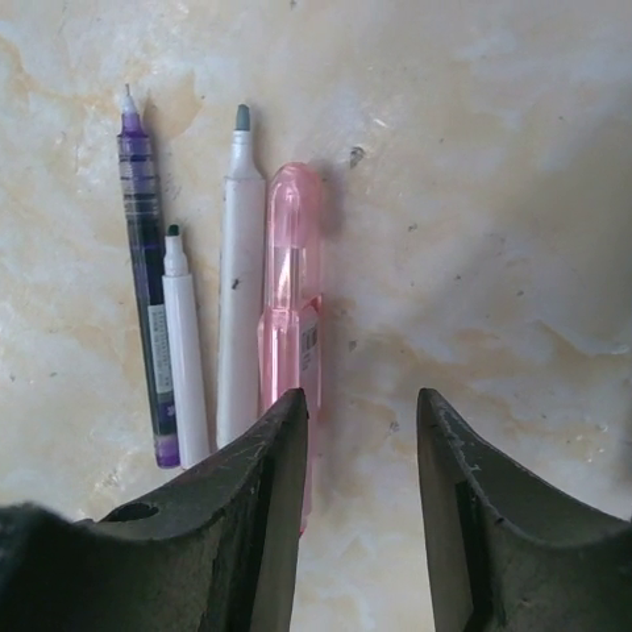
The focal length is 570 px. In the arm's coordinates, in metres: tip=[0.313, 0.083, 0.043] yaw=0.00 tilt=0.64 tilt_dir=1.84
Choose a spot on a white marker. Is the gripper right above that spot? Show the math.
White marker: pixel (244, 190)
Where the gripper would land: (382, 362)
Gap right in the picture ~ -0.040 m
Gap up in the picture ~ 0.051 m
Picture right, in the arm's axes = (cos(yaw), sin(yaw)) = (cos(0.00), sin(0.00)) = (1.000, 0.000)
Picture up, in the arm's axes = (-sin(yaw), cos(yaw)) = (0.000, 1.000)
Move = gap right * picture right + gap up * picture up = -0.040 * (1.000, 0.000) + 0.051 * (0.000, 1.000) = (-0.040, 0.051) m
New position = tip + move = (0.313, 0.083) + (-0.040, 0.051) = (0.273, 0.134) m
Distance to move = sqrt((-0.040)**2 + 0.051**2) = 0.065 m
Lined up (within 0.02 m)? 0.065 >= 0.02, so no
